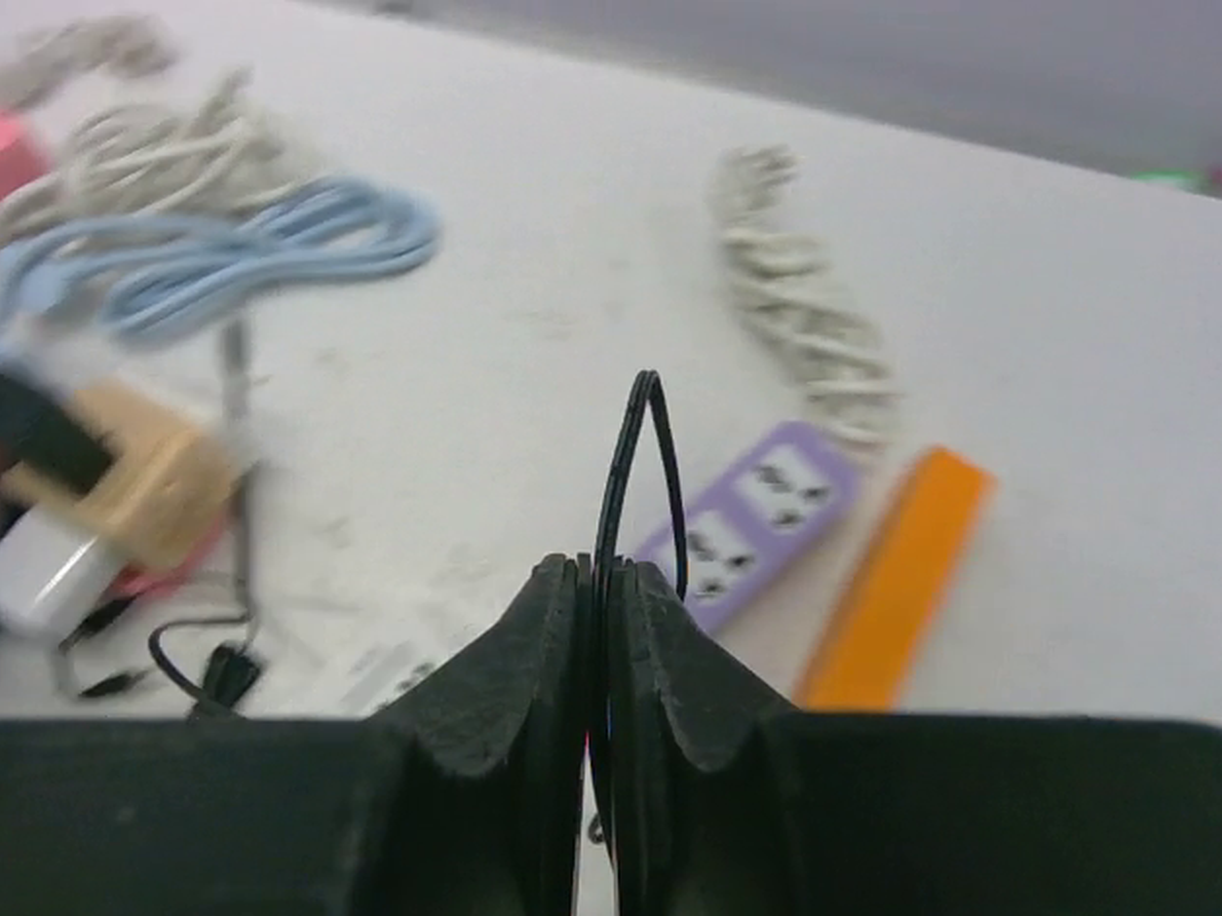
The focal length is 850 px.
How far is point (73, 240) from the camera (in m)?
0.420
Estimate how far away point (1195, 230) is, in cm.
52.9
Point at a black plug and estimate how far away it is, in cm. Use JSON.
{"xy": [232, 663], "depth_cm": 38.1}
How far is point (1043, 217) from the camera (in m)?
0.525
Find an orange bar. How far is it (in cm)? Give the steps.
Position in the image: (891, 599)
Endpoints: (858, 570), (939, 609)
Apparent size = sqrt((939 - 858)^2 + (609 - 570)^2) = 90 px
Physical size: about 3.8 cm
Depth = focal length * physical size / apparent size = 850 * 3.8 / 90 = 35.9 cm
